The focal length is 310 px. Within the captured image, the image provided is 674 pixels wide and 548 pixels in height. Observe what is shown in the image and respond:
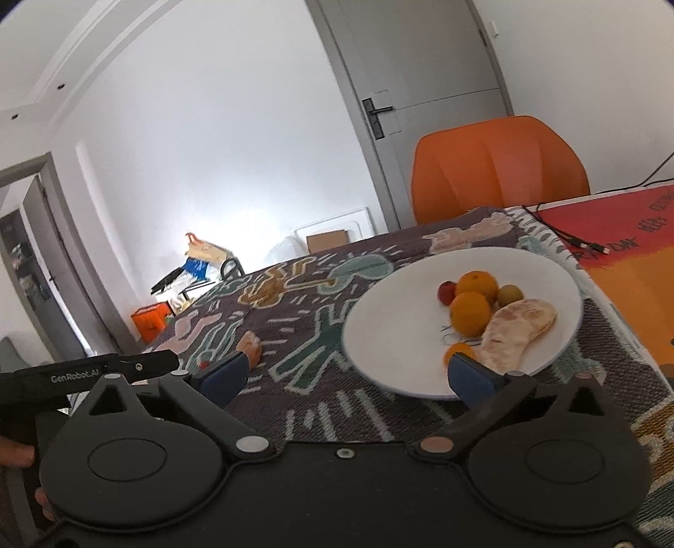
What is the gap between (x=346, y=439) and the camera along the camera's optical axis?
0.21 metres

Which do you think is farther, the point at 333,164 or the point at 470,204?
the point at 333,164

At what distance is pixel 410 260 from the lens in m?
0.43

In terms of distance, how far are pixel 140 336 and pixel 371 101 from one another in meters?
2.67

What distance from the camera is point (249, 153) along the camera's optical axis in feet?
5.64

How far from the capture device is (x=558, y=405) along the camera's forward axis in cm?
6.2

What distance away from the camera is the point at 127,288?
233.1 centimetres

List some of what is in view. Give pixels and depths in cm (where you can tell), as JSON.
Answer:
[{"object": "pale fruit", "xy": [516, 329], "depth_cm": 21.5}, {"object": "greenish fruit", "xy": [509, 294], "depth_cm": 24.9}, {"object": "plate", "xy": [392, 333], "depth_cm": 28.4}, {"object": "red-orange mat", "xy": [624, 236]}, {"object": "red fruit", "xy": [447, 292]}]

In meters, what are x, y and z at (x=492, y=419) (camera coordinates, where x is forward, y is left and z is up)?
(0.063, -0.035, -0.033)

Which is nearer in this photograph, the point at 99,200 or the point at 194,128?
the point at 194,128

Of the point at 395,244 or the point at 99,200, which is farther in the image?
the point at 99,200

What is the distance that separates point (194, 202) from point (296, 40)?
48.58 inches

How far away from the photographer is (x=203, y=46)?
1.42 metres

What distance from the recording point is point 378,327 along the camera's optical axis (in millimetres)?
285

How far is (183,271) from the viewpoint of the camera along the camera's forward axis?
6.480 feet

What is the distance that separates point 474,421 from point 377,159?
171.3 centimetres

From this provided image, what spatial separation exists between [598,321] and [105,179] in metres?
2.89

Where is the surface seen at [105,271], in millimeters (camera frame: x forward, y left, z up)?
(2179, 2120, 68)
